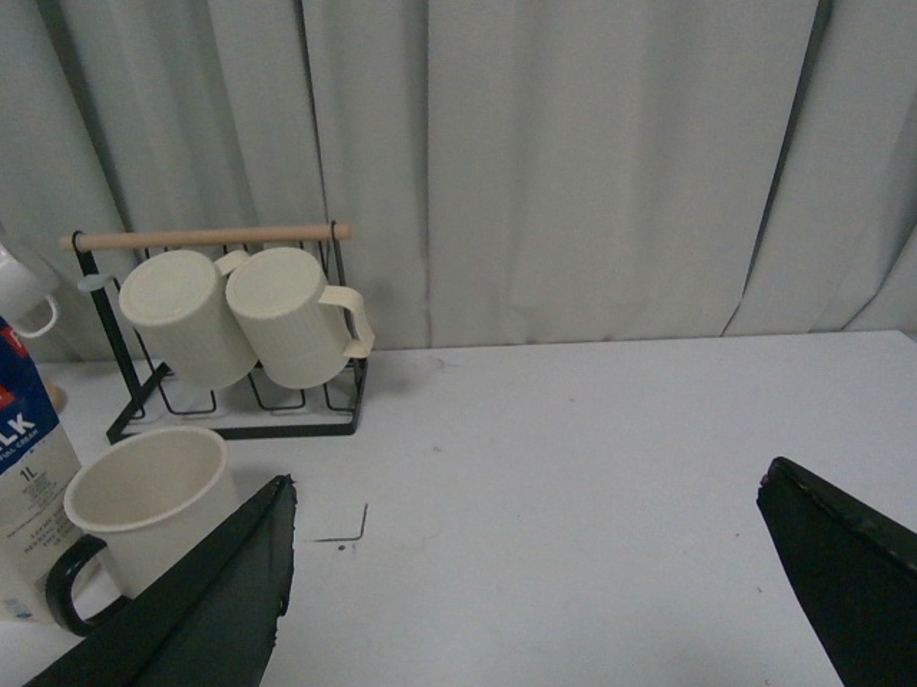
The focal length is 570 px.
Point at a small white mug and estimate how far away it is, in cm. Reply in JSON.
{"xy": [174, 301], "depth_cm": 42.5}
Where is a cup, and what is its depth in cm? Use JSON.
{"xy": [284, 307], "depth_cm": 42.3}
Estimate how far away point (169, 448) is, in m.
0.399
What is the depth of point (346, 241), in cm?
51.1
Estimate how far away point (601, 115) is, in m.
0.499
